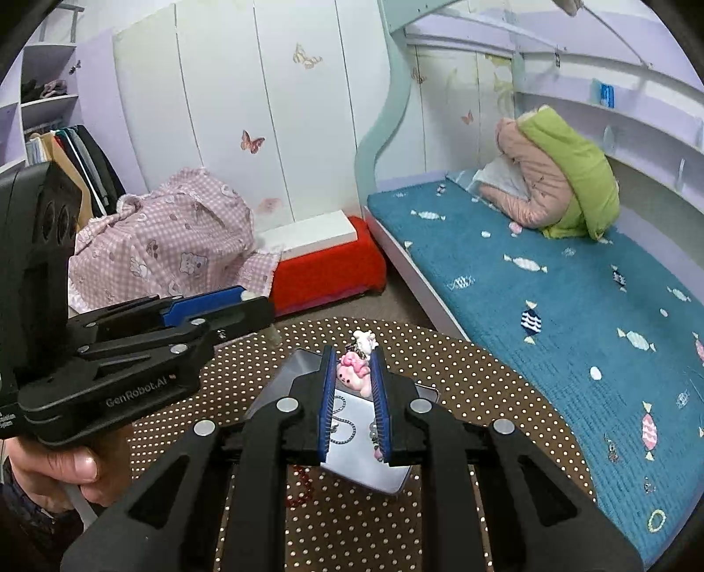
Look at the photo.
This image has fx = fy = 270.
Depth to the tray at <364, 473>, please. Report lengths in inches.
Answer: 8.3
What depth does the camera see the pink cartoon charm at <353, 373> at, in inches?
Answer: 5.3
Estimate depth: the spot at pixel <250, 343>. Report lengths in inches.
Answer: 14.4
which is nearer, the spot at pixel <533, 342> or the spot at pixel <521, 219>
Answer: spot at pixel <533, 342>
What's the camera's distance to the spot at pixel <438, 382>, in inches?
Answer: 10.9
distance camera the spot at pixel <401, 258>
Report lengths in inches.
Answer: 42.4
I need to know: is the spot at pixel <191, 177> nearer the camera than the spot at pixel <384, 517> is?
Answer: No
